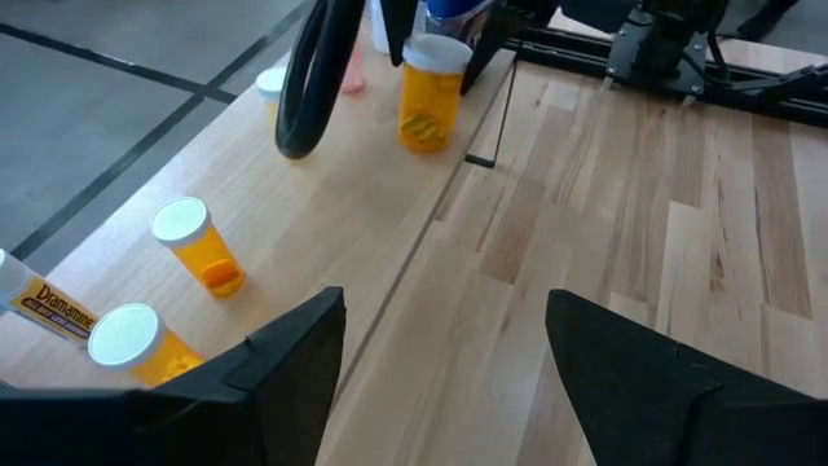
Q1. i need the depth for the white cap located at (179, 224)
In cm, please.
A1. 20.1 cm, roughly.

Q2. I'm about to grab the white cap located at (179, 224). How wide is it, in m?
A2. Approximately 0.026 m.

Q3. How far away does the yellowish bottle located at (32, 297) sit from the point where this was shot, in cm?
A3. 19.1 cm from the camera.

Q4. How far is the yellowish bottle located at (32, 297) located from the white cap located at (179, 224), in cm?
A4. Straight line: 7.1 cm.

